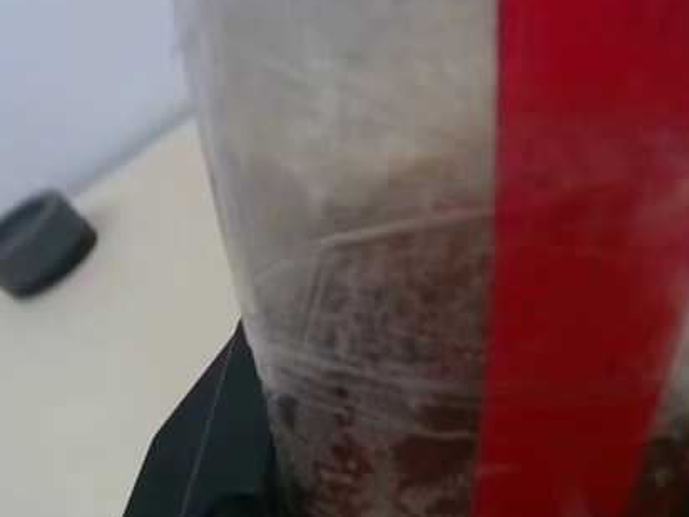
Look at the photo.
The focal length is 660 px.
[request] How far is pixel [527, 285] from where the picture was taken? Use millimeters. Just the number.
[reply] 63
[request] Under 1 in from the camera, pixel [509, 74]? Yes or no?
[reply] no
